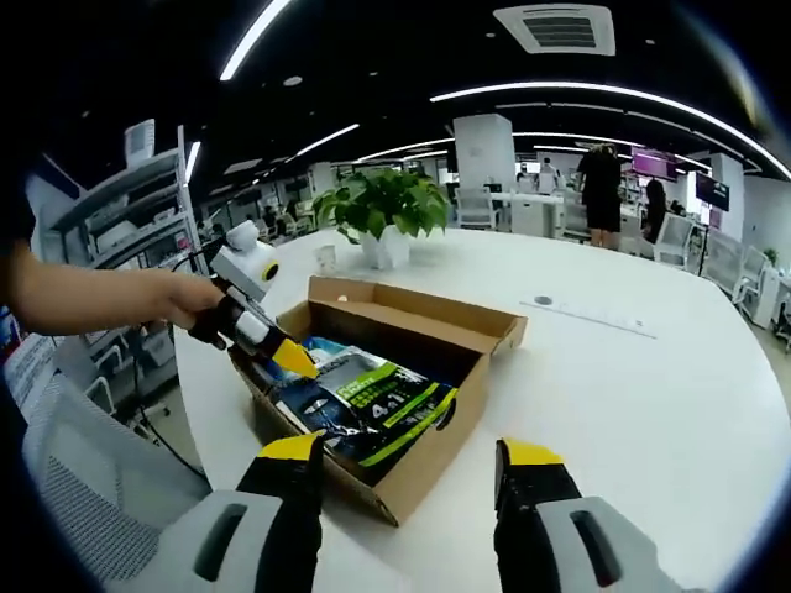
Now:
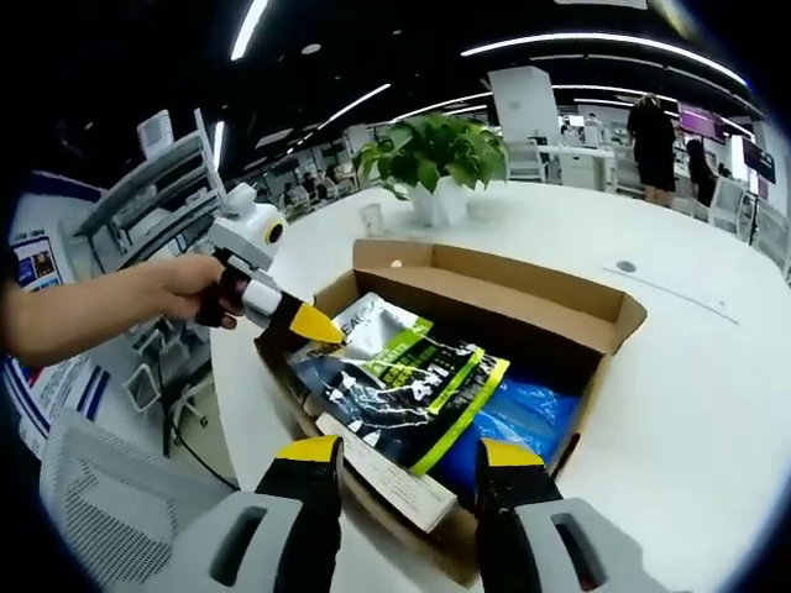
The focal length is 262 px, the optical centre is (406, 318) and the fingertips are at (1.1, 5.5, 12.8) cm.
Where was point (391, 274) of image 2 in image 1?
[337, 305]
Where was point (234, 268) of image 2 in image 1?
[231, 297]
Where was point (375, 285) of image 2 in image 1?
[324, 313]
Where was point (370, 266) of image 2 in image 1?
[321, 298]
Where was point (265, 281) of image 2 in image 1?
[256, 313]
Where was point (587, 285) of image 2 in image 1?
[495, 314]
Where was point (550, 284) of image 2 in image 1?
[466, 315]
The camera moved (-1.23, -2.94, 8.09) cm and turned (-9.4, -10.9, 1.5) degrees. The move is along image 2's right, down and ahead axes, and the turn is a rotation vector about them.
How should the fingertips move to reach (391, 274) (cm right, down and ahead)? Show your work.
Same point in image 1: (337, 305)
Lens distortion: small
With the camera's turn undone = (337, 305) rotated by (9.4, 10.9, -1.5) degrees = (387, 263)
Shift in y = 263 - 274 = -11 px
Pixels from centre = 263 - 318 = -55 px
Depth = (focal length * move down - pixels from centre * move ahead) / shift = (262 * (-2.94) - (-55) * 8.09) / (-11) = (-770.28 - (-444.95)) / (-11) = -325.33 / (-11) = 29.6 cm
Right of the camera = (x - centre x) * depth / focal length = (391 - 406) * 29.6 / 262 = -1.7 cm
Down from the camera = (y - centre y) * depth / focal length = (274 - 318) * 29.6 / 262 = -5.0 cm
From the fingertips = (right, down, depth) - fingertips = (-1.7, -5.0, 29.6) - (1.1, 5.5, 12.8) = (-2.8, -10.5, 16.8) cm
Between the fingers? no
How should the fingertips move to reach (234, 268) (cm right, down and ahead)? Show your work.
Same point in image 1: (231, 297)
Lens distortion: too large to triangulate
Depth by eye: about 19.9 cm
Right of the camera: about -15.8 cm
Down from the camera: about -4.5 cm
From the fingertips = (right, down, depth) - fingertips = (-15.8, -4.5, 19.9) - (1.1, 5.5, 12.8) = (-16.9, -10.0, 7.1) cm
Between the fingers? no
